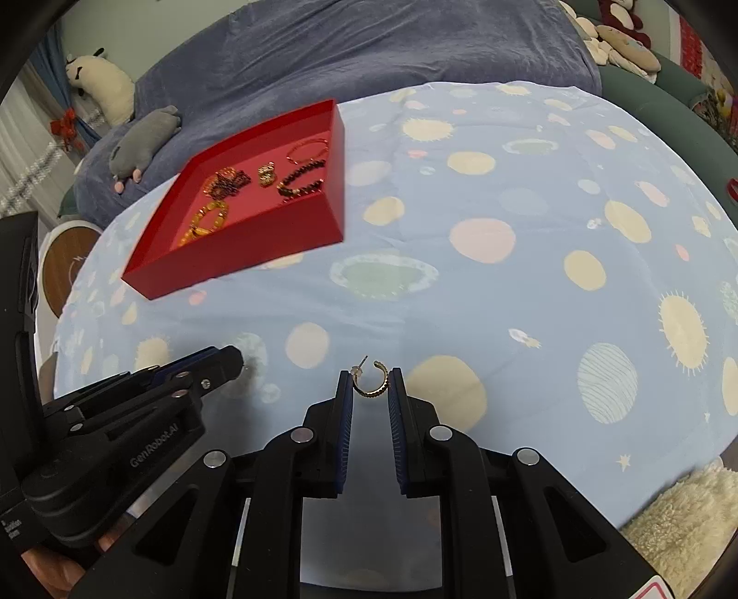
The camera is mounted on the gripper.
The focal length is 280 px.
Question: What depth does the camera see the spot at x=488, y=145 at?
Answer: about 24.8 centimeters

Question: At what distance from the camera does the spot at x=344, y=132 appear?
Answer: about 32.6 centimeters

Question: Which object lies further away from the lens, the spot at x=568, y=132 or the spot at x=159, y=158?
Answer: the spot at x=159, y=158

Question: how far away is the spot at x=452, y=146 from the camera in this shot
Answer: about 25.8 centimeters

Question: Which object has the greater depth, the spot at x=384, y=452 or the spot at x=376, y=144?
Answer: the spot at x=376, y=144

